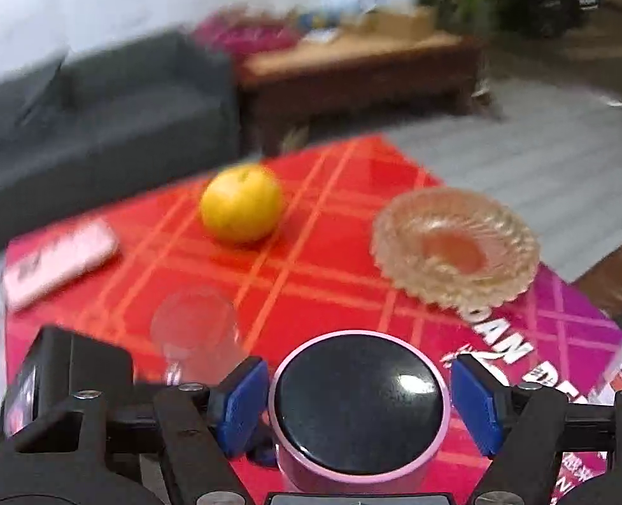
Q1. please estimate depth for the surface at x=618, y=46
A. 270 cm
B. 554 cm
A1. A

Q2. the depth at the surface at x=327, y=367?
A. 27 cm
B. 14 cm
C. 53 cm
A2. B

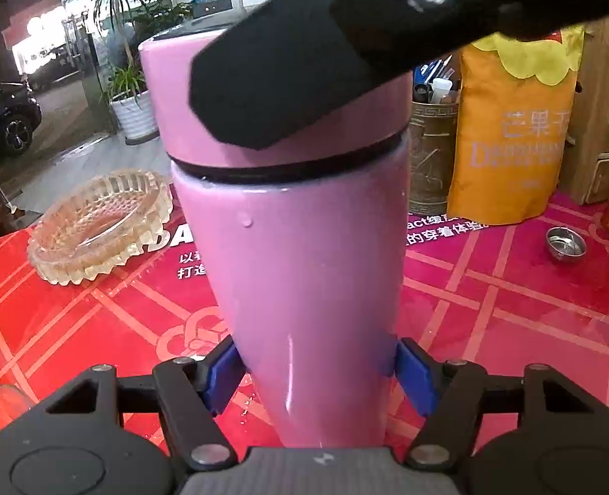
Q3. please estimate depth for the surface at x=136, y=161
A. 455 cm
B. 836 cm
C. 248 cm
D. 135 cm
A3. C

Q4. the depth at the surface at x=353, y=259?
A. 35 cm
B. 8 cm
C. 17 cm
D. 71 cm
A4. B

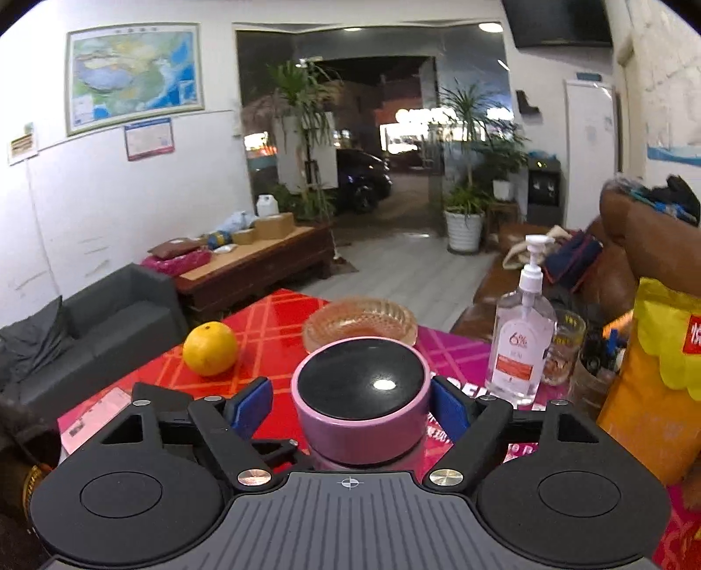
Q5. please estimate depth for the surface at x=331, y=276
A. 468 cm
B. 281 cm
C. 777 cm
A5. B

Q6. the depth at the surface at x=400, y=204?
A. 216 cm
B. 367 cm
C. 624 cm
D. 1060 cm
A6. B

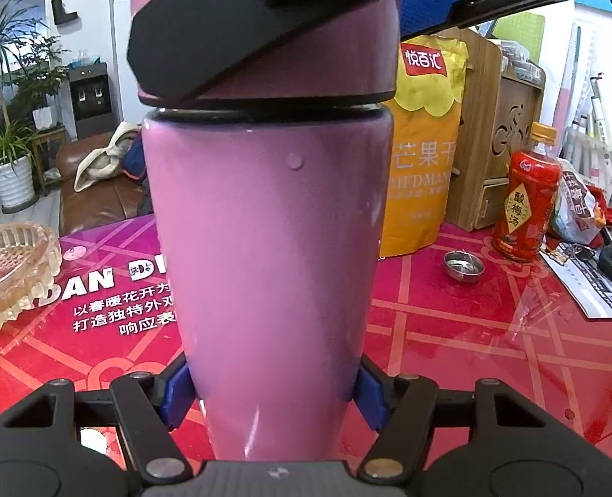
Q7. please estimate depth for the surface at x=111, y=177
A. 43 cm
B. 159 cm
C. 82 cm
D. 307 cm
A7. B

Q8. the depth at the surface at x=140, y=176?
A. 32 cm
B. 15 cm
C. 150 cm
D. 70 cm
A8. C

